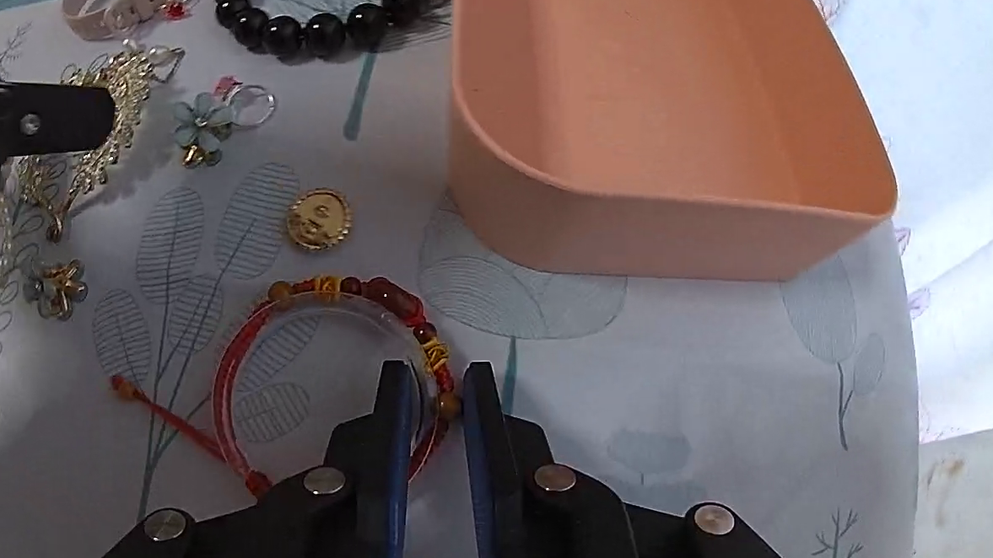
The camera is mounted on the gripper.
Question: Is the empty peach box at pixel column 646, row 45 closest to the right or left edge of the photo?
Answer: Right.

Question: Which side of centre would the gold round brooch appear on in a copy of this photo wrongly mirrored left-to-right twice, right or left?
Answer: Left.

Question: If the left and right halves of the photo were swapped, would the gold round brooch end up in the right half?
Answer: Yes.

